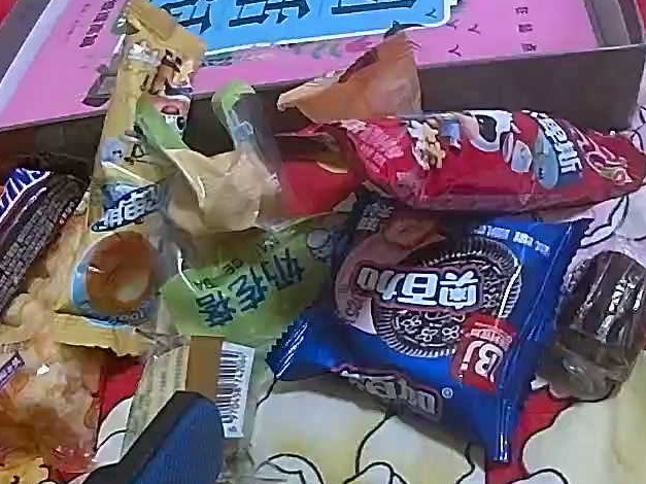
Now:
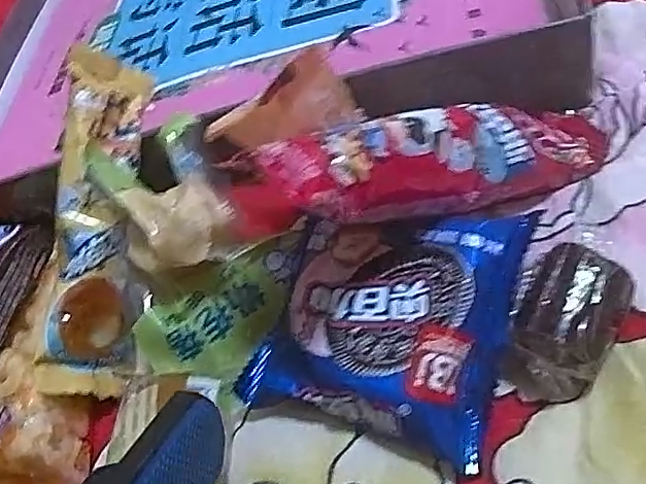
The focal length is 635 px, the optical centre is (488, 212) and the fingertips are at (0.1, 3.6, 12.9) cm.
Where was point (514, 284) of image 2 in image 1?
[559, 285]
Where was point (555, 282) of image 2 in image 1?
[599, 287]
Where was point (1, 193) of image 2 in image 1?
[23, 137]
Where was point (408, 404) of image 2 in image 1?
[451, 387]
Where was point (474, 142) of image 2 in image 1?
[533, 147]
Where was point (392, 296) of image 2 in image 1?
[441, 283]
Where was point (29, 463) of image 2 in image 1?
[39, 413]
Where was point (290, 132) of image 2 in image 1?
[364, 113]
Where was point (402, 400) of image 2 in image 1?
[446, 383]
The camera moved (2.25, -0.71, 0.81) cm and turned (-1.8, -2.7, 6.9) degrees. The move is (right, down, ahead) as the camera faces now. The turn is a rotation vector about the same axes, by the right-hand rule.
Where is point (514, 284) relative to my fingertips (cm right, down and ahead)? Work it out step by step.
In image 1: (559, 285)
Lens distortion: small
Corrected for the turn = (559, 285) rotated by (1.8, 2.7, -6.9) degrees = (596, 254)
Parallax in x = 596 − 514 = 82 px
Pixels from centre = 596 − 488 = 108 px
Depth = (focal length × move right − pixels from centre × move ahead) ÷ parallax = (635 × 2.25 − 108 × 0.81) ÷ 82 = (1428.75 − 87.48) ÷ 82 = 1341.27 ÷ 82 = 16.4 cm
Right of the camera = (x − centre x) × depth ÷ focal length = (514 − 488) × 16.4 ÷ 635 = 0.7 cm
Down from the camera = (y − centre y) × depth ÷ focal length = (284 − 212) × 16.4 ÷ 635 = 1.9 cm
From the fingertips = (right, down, depth) − fingertips = (0.7, 1.9, 16.4) − (0.1, 3.6, 12.9) = (0.6, -1.7, 3.5) cm
Would closing now pinch that exact spot? no
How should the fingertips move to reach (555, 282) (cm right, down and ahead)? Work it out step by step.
In image 1: (599, 287)
Lens distortion: small
Corrected for the turn = (599, 287) rotated by (1.8, 2.7, -6.9) degrees = (637, 252)
Parallax in x = 637 − 555 = 82 px
Pixels from centre = 637 − 488 = 149 px
Depth = (focal length × move right − pixels from centre × move ahead) ÷ parallax = (635 × 2.25 − 149 × 0.81) ÷ 82 = (1428.75 − 120.69) ÷ 82 = 1308.06 ÷ 82 = 16.0 cm
Right of the camera = (x − centre x) × depth ÷ focal length = (555 − 488) × 16.0 ÷ 635 = 1.7 cm
Down from the camera = (y − centre y) × depth ÷ focal length = (282 − 212) × 16.0 ÷ 635 = 1.8 cm
From the fingertips = (right, down, depth) − fingertips = (1.7, 1.8, 16.0) − (0.1, 3.6, 12.9) = (1.6, -1.8, 3.1) cm
Would closing now pinch that exact spot? no
